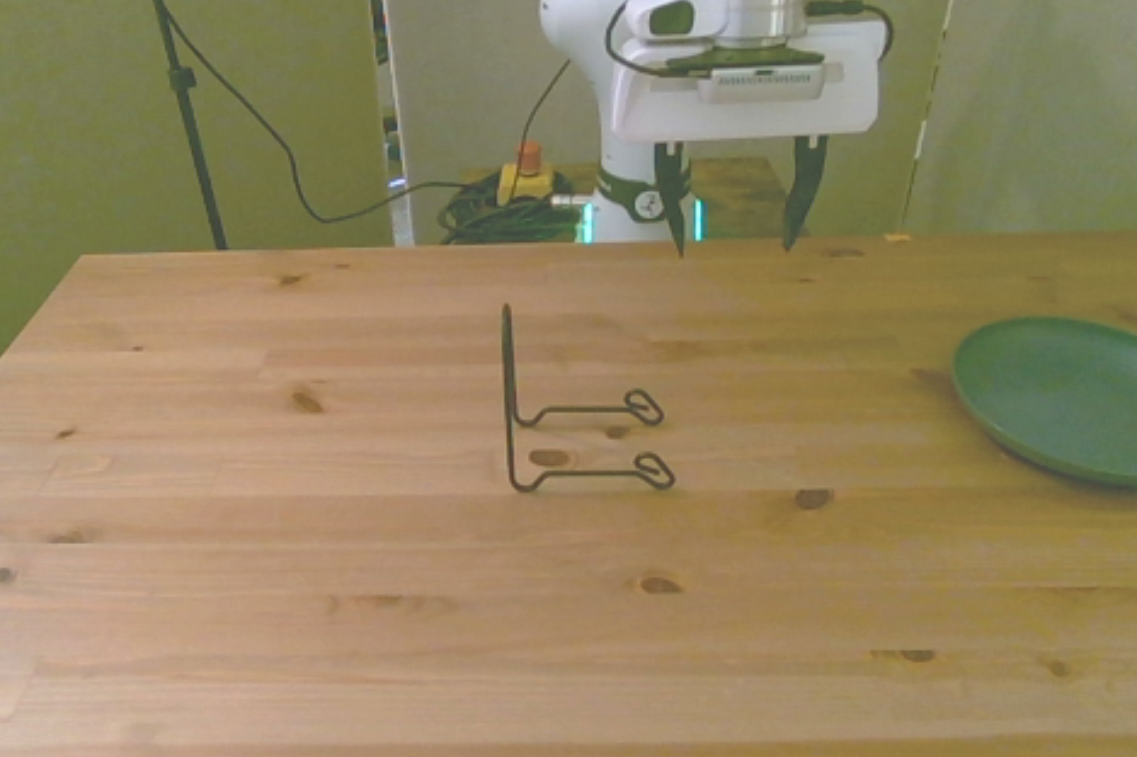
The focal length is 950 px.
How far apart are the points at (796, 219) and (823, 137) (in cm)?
6.8
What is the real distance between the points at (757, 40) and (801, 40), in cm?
4.6
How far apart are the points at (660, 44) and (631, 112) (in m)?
0.056
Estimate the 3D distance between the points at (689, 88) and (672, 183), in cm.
7.6
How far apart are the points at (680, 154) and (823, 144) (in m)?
0.108
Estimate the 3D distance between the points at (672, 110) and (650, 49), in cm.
5.1
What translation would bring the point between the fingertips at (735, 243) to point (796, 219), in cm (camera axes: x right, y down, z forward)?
4.2, -1.7, -2.3
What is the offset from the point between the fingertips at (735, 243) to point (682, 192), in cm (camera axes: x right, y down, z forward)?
-4.9, -3.8, -3.1
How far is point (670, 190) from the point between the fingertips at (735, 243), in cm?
7.8
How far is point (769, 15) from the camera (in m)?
0.649
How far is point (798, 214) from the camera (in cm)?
74.9
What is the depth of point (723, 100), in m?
0.702
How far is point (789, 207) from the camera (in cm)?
75.4
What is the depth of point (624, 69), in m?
0.688
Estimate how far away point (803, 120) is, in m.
0.707
